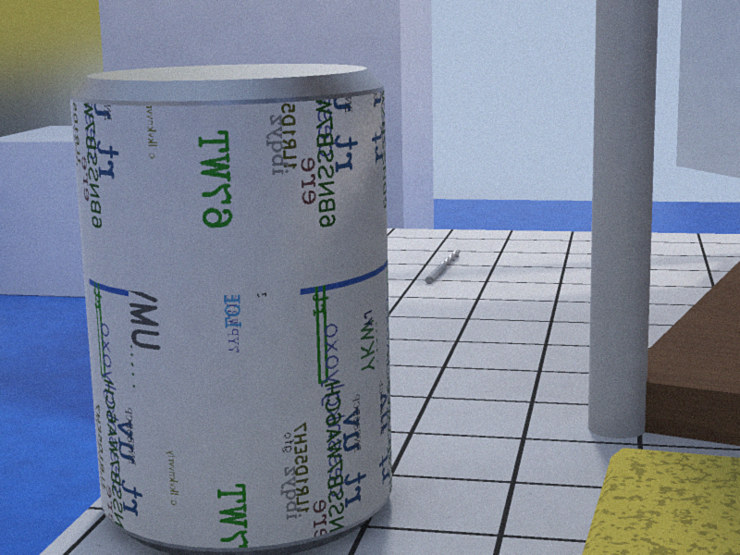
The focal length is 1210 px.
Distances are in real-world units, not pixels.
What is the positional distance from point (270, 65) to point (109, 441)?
0.104 m

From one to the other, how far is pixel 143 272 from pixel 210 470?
4.7 centimetres

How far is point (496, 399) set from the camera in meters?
0.388

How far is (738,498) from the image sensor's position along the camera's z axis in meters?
0.220

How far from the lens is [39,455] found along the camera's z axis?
7.172ft

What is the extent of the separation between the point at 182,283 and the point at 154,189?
2.1 cm

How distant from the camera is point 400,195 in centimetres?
207.3

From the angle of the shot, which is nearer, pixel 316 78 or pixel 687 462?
pixel 687 462

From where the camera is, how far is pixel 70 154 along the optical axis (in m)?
3.279

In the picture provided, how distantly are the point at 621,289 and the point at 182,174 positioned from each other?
14.2 cm

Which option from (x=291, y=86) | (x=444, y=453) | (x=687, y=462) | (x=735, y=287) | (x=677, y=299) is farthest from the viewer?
(x=677, y=299)

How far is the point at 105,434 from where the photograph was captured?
28.6 cm

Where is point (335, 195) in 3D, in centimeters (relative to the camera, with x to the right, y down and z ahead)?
(-0.8, -1.8, 26.7)

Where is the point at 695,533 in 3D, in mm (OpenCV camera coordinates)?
(56, 44, 206)

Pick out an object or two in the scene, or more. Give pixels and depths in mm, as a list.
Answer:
- can (237, 302): 262 mm

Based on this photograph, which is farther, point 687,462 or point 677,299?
point 677,299

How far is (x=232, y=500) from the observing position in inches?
10.72

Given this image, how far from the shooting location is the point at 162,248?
26.1 centimetres
